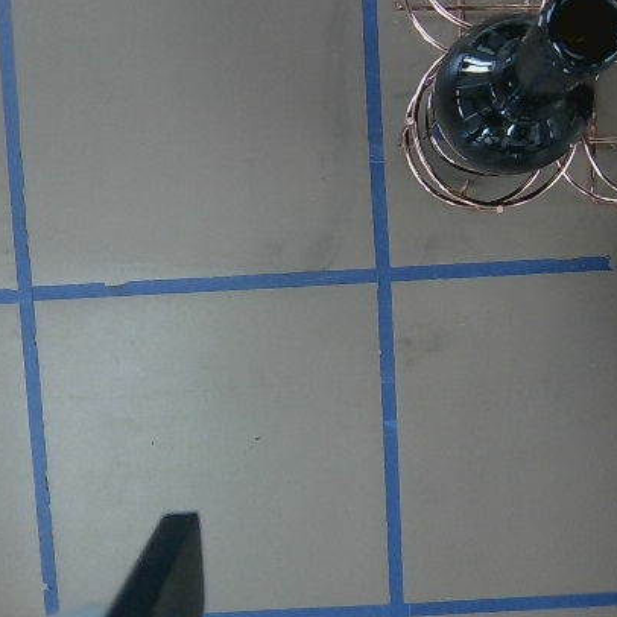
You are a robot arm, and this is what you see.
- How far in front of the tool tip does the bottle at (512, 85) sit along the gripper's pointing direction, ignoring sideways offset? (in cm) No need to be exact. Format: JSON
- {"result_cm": 13}
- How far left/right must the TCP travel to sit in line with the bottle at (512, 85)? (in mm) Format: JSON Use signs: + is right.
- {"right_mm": 48}
